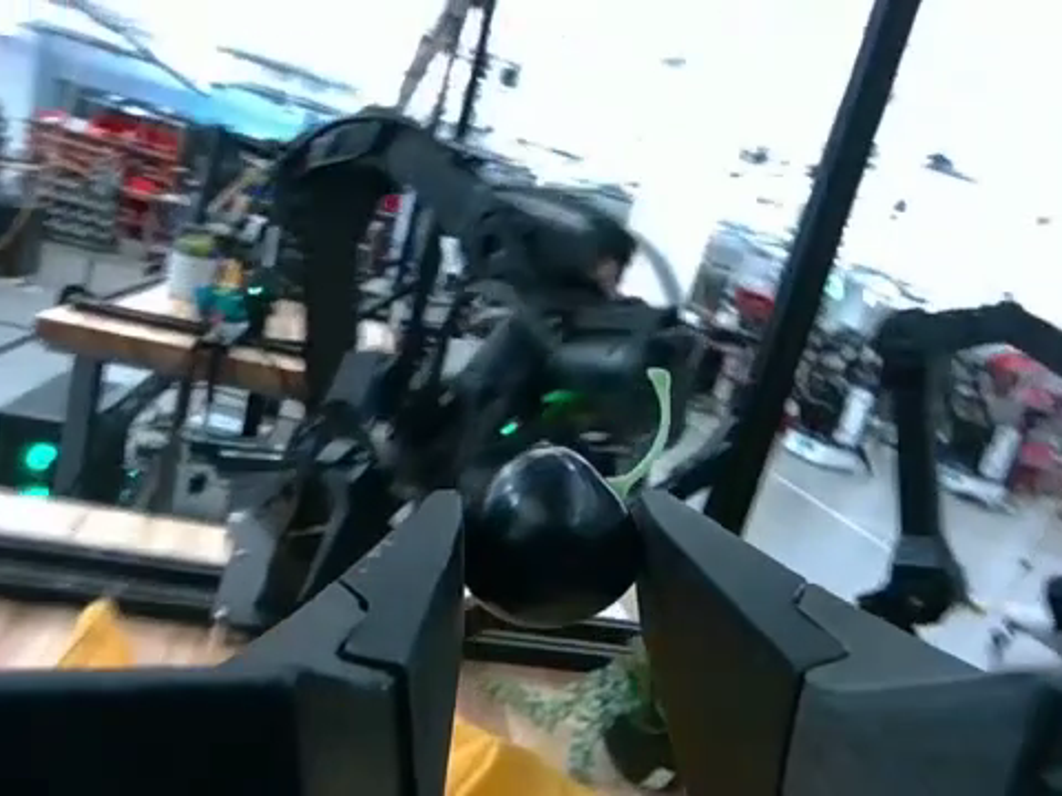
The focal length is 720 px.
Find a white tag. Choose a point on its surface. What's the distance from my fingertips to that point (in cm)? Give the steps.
Where the fingertips would meet: pixel (562, 529), depth ≈ 11.0 cm
White tag: pixel (1001, 454), depth ≈ 470.0 cm
Forward = object depth − fingertip depth = 470.0 − 11.0 = 459.0 cm
Right of the fingertips ≈ 333.7 cm
Down from the fingertips ≈ 31.5 cm
Total distance = √(forward² + right² + down²) = √(459.0² + 333.7² + 31.5²) = 568.4 cm
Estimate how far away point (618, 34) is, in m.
4.316
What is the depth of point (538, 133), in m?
4.501
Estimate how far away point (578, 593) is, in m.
0.100
